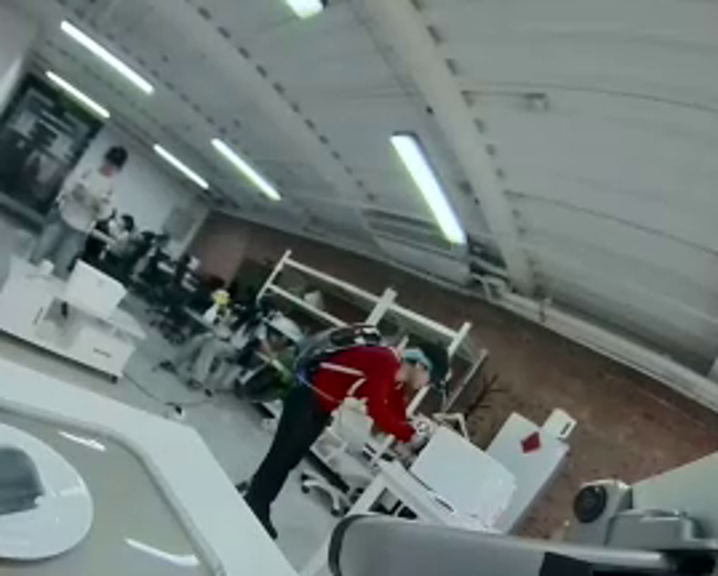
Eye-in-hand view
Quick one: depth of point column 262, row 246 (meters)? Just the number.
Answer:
5.14
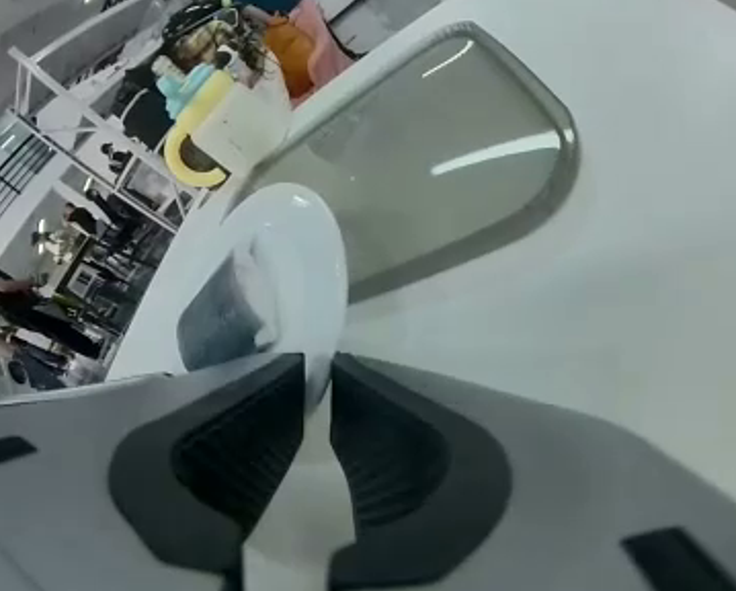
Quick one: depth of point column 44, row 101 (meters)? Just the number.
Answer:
1.09
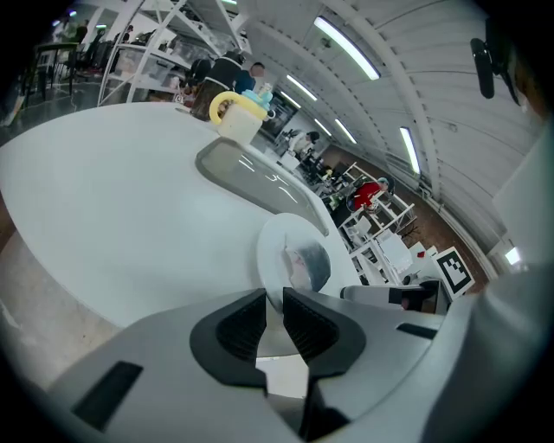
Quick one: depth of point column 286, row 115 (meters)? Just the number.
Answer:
4.39
